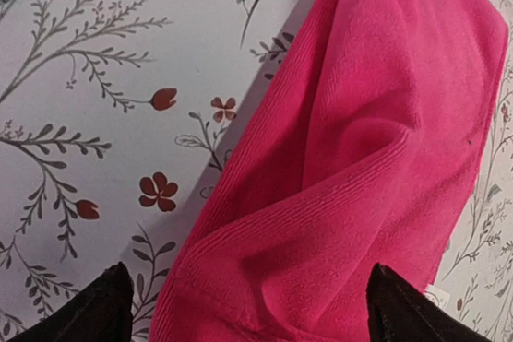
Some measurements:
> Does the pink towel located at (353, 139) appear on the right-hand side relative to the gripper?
Yes.
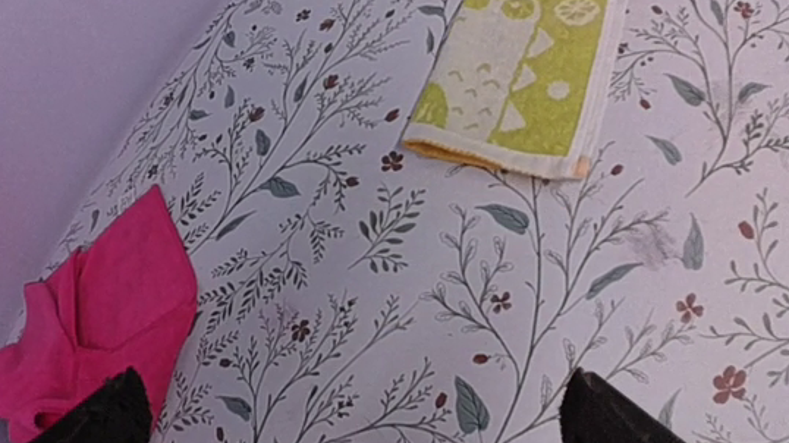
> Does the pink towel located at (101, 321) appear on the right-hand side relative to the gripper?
No.
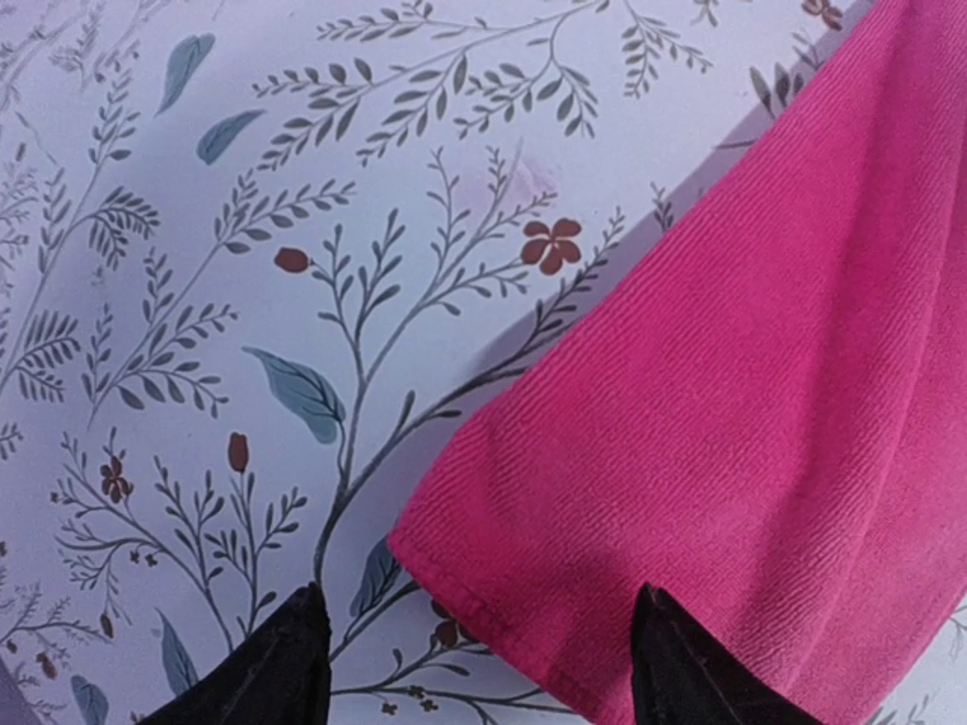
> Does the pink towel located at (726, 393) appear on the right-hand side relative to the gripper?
Yes.
